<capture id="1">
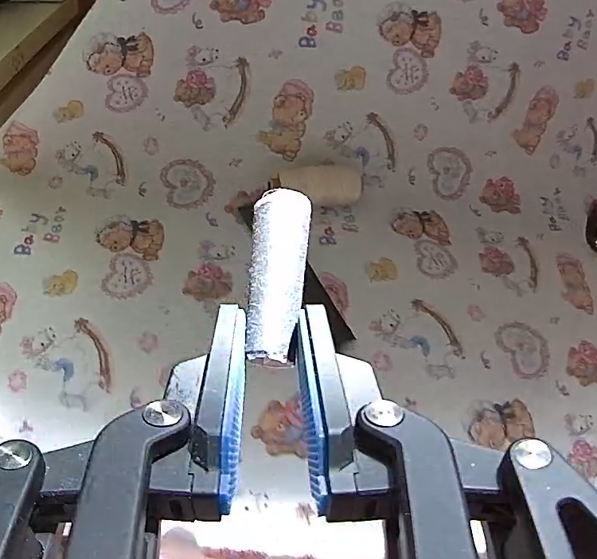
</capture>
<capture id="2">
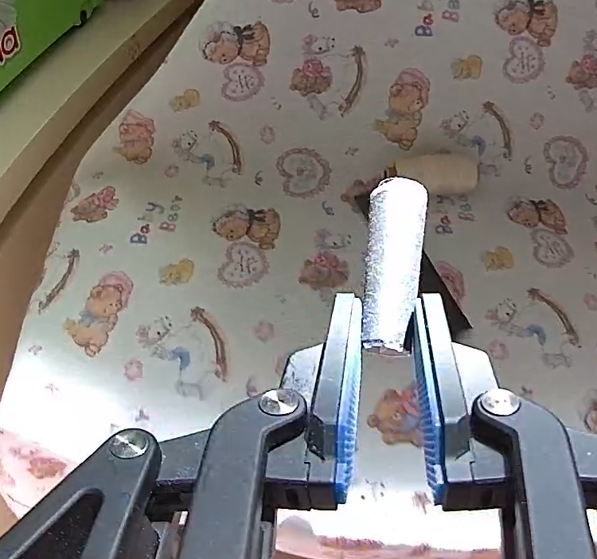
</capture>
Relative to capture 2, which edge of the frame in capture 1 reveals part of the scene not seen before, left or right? Right
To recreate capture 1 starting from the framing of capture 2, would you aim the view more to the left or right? Right
